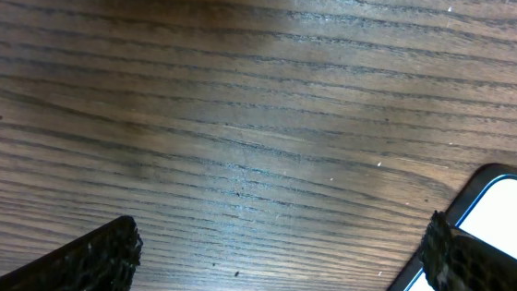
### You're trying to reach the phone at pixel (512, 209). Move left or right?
Right, as far as I can tell.

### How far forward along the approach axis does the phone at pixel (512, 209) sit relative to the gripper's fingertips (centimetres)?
2.7 cm or so.

